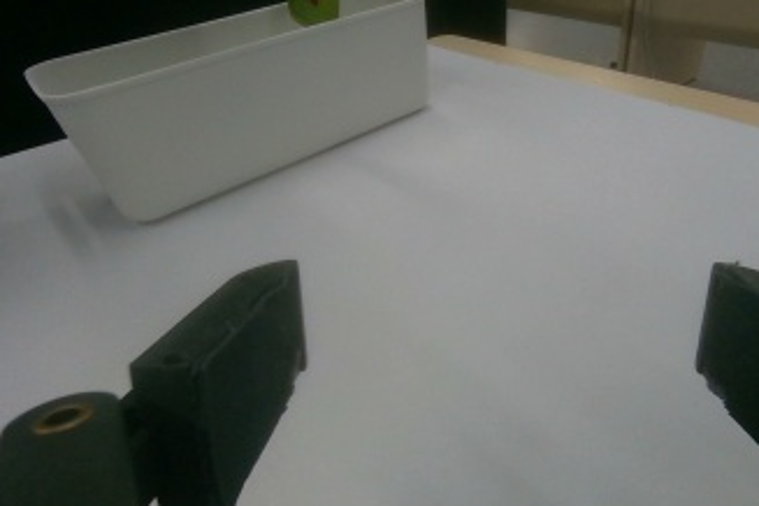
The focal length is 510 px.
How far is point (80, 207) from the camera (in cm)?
37.5
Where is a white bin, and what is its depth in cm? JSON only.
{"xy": [200, 105], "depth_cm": 32.5}
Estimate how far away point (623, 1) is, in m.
1.649
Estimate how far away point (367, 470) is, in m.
0.194
